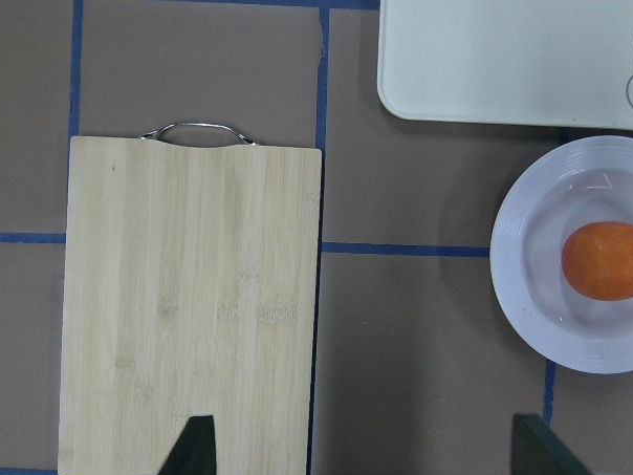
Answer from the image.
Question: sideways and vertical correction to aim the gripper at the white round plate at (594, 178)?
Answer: right 24.7 centimetres and up 9.6 centimetres

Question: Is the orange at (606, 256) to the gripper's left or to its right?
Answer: right

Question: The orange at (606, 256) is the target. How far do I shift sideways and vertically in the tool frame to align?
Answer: right 23.3 centimetres and up 2.7 centimetres

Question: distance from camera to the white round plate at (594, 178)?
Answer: 46.0 centimetres

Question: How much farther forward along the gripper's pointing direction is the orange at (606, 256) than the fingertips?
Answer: 26.0 centimetres

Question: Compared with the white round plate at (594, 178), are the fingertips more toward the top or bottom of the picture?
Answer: bottom

